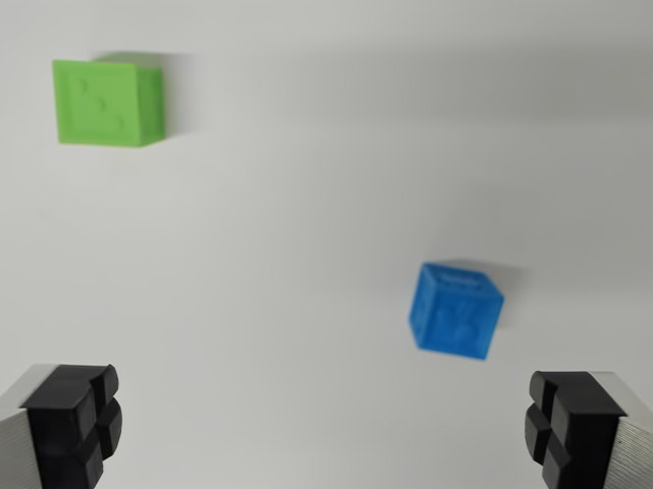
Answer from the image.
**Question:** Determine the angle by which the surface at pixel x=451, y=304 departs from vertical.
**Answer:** 87°

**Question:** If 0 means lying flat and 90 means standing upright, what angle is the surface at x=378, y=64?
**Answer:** 0°

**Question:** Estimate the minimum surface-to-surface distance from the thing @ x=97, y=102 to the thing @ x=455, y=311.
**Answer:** 22.3cm

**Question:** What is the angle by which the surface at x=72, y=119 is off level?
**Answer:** 2°

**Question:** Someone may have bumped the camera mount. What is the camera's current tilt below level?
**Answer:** 74°

